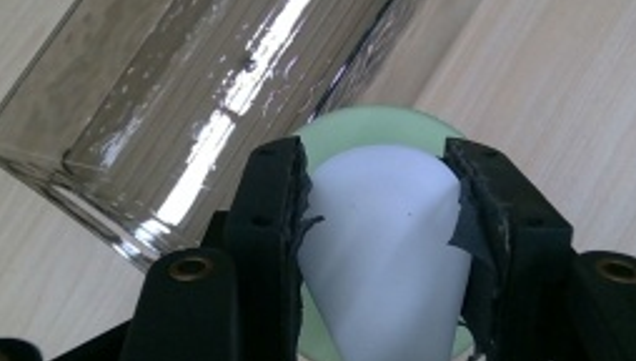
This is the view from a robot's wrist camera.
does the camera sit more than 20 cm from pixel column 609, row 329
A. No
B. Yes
A
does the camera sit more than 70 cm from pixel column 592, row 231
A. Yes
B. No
B
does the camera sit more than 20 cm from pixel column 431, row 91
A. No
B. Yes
B
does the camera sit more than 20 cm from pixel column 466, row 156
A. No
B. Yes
A
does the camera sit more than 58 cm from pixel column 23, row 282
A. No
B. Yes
A
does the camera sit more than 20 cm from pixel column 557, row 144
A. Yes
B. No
A
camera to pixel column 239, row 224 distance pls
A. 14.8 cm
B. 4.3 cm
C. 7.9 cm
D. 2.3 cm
C
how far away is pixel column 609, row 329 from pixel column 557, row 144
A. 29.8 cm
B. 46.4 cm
A
